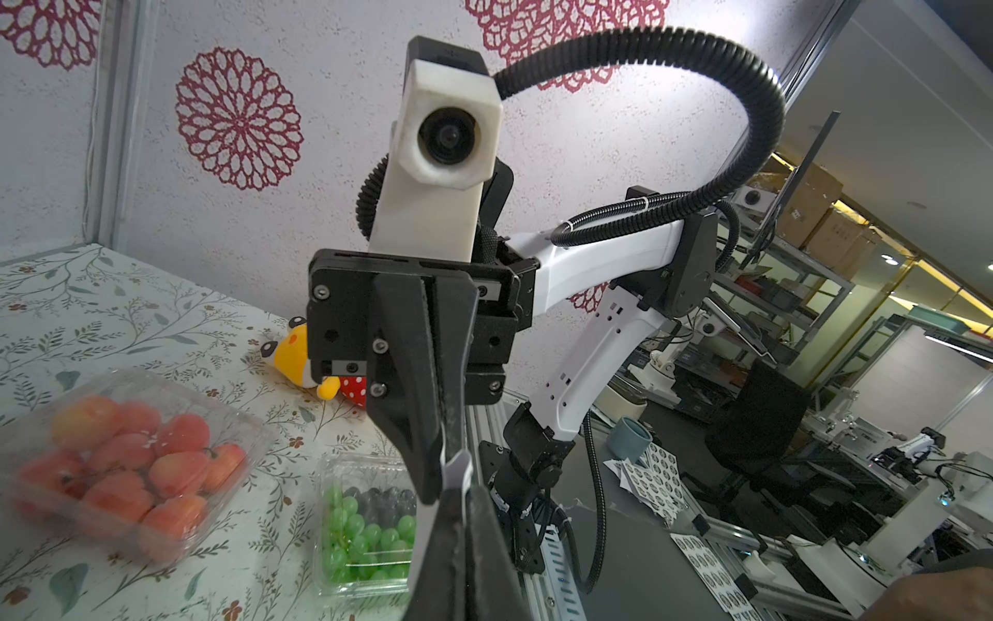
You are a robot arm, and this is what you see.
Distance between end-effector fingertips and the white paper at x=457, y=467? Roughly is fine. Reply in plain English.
Measured at the fingertips, my distance to the white paper at x=457, y=467 is 10 mm.

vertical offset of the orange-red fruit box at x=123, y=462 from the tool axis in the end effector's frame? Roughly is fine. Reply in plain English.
The up/down move of the end effector in its own frame that lines it up with the orange-red fruit box at x=123, y=462 is 150 mm down.

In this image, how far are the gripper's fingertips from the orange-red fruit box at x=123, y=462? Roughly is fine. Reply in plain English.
The orange-red fruit box at x=123, y=462 is located 353 mm from the end effector's fingertips.

